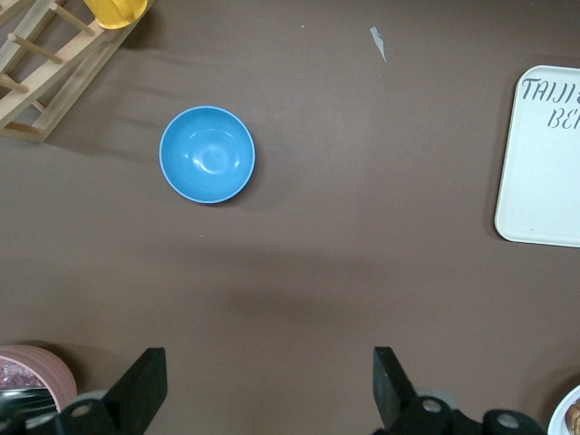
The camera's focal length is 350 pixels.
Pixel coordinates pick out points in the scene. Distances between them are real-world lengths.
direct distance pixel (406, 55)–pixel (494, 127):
0.17 metres
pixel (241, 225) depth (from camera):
0.55 metres
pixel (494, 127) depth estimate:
0.53 metres
